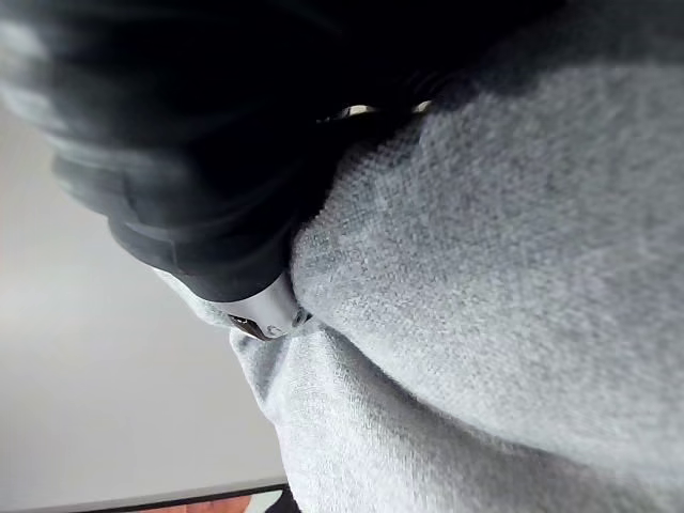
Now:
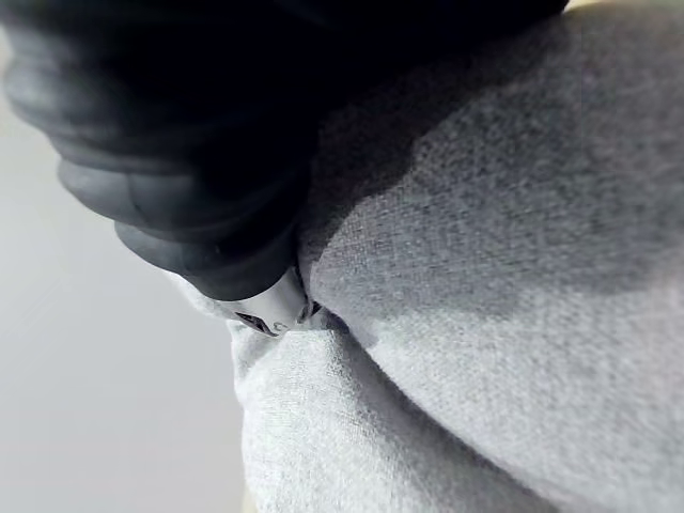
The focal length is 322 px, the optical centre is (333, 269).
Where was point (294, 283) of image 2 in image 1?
on the gripper
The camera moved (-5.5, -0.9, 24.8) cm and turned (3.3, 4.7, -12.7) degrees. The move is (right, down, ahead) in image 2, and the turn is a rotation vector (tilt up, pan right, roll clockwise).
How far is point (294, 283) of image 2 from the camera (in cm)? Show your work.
Match in image 1: it moves with the camera, so can't triangulate
Depth ~ 8.2 cm
